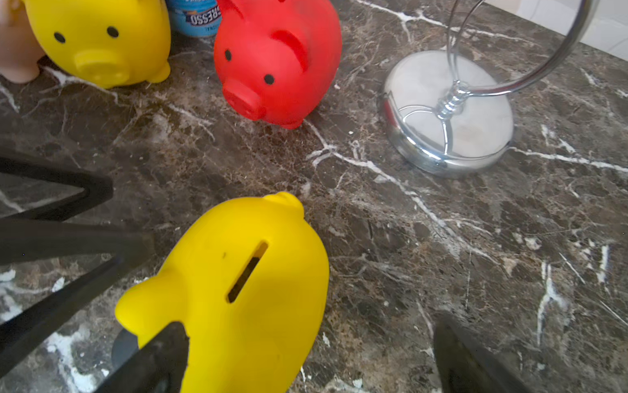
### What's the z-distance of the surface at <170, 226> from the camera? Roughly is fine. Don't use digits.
Twenty-three centimetres.

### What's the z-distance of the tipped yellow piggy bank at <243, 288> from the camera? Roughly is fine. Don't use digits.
Fourteen centimetres.

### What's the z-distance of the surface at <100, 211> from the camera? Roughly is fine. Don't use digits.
Twenty-three centimetres.

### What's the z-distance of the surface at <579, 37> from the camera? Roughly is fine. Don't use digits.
Eighteen centimetres.

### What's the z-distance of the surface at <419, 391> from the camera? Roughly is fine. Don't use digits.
Twenty-two centimetres.

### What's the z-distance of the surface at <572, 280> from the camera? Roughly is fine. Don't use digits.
Twenty-six centimetres.

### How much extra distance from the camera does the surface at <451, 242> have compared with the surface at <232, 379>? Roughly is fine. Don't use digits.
Thirteen centimetres.

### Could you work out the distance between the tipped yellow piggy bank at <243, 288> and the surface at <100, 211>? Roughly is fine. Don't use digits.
Eighteen centimetres.

